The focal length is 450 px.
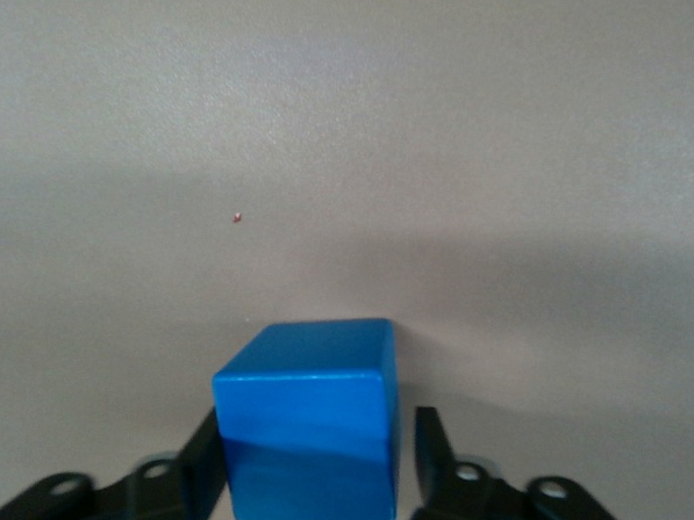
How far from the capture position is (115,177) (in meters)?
0.17

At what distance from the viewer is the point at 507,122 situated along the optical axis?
0.500 ft

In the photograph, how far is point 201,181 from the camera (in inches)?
6.72

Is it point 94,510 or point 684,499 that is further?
point 684,499

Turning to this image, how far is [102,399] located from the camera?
0.19 metres

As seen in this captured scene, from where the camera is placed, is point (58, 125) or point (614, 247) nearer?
point (614, 247)

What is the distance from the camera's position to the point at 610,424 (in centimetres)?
16.5

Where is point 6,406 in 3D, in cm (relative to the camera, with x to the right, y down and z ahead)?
(-15.0, 6.5, 20.0)

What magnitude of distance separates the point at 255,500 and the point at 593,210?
14.5 cm

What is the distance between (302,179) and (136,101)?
0.226 feet

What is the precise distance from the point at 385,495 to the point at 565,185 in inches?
4.59

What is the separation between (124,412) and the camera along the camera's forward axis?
192mm

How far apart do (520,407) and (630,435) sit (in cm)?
4.2

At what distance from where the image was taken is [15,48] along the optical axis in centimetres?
17.2

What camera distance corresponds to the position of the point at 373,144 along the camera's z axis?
160 mm

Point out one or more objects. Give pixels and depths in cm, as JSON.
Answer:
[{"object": "blue block", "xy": [307, 421], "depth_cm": 12.7}]

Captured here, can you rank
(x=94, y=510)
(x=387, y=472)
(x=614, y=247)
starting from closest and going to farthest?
(x=94, y=510), (x=387, y=472), (x=614, y=247)

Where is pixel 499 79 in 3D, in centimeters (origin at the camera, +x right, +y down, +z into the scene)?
(5.1, -6.1, 15.1)
